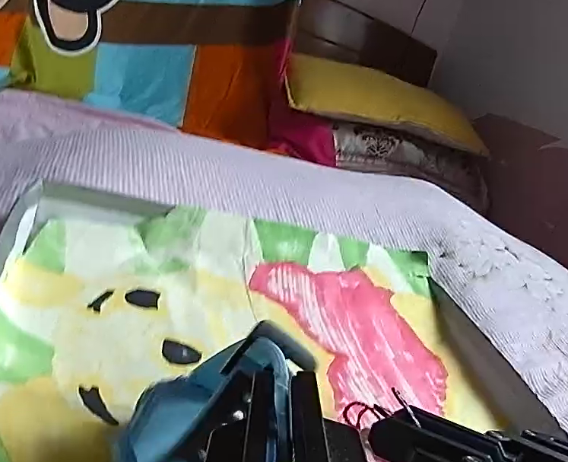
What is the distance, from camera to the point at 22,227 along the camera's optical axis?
9.71 inches

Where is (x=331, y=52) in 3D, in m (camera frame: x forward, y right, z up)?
(1.630, 0.172, 0.655)

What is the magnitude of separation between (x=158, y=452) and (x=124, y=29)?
1.346 m

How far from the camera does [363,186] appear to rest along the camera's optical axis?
0.567 m

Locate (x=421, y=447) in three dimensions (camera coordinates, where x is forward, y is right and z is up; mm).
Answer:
(164, 54, -84)

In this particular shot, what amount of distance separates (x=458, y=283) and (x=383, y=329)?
0.155m

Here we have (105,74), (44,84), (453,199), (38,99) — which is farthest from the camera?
(105,74)

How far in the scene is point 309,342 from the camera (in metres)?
0.301

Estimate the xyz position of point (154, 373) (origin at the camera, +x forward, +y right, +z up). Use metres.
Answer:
(0.221, -0.065, -0.071)

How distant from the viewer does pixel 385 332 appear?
348mm

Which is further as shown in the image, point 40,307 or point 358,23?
point 358,23

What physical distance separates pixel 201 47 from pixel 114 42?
25.9cm

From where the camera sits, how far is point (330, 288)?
35.7 centimetres

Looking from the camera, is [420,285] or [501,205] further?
[501,205]

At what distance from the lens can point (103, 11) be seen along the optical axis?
117.9 centimetres

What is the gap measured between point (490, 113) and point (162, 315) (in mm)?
1569

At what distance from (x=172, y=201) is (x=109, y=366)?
0.191 m

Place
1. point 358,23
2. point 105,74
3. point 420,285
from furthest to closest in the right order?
point 358,23
point 105,74
point 420,285

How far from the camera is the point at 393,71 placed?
5.712 feet

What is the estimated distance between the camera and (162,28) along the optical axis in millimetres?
1270

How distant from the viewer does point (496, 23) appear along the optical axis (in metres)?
1.552

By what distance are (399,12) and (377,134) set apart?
730 mm

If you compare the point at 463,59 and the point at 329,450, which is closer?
the point at 329,450
